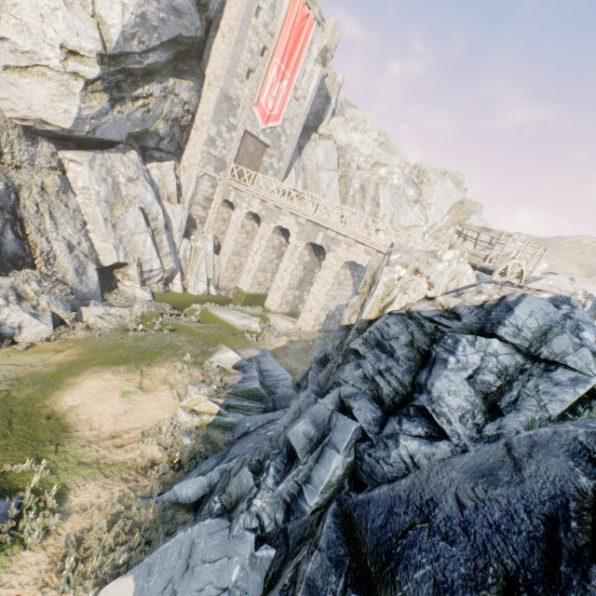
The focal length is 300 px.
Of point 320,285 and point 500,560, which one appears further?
point 320,285

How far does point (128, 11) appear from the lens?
1456cm

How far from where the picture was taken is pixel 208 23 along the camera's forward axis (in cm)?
2020

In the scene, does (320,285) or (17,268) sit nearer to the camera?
(17,268)

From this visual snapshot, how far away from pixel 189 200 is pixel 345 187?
19021 mm

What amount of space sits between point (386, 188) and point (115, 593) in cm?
3579

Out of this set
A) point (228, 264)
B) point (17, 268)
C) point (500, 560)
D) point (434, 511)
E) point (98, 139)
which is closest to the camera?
point (500, 560)

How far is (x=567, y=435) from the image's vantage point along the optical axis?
2.82 m

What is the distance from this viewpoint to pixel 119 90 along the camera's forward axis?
53.6 feet

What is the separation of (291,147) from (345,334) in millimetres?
24462

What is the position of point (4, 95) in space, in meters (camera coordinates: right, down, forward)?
(-13.37, -9.22, 13.56)

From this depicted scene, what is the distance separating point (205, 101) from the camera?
69.1 ft

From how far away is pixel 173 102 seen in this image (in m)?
19.5

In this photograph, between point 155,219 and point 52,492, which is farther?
point 155,219

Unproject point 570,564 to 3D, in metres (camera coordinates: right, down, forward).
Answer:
(1.97, 1.93, 2.15)

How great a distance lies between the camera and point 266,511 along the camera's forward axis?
497 cm

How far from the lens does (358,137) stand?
34.2m

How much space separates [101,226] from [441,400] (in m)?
18.5

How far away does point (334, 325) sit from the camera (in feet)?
71.9

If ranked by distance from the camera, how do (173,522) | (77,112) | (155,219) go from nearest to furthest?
(173,522) → (77,112) → (155,219)

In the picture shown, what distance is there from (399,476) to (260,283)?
1975cm

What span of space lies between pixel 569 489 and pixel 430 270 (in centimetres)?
476

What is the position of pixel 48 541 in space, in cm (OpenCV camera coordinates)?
(-498, 487, 596)
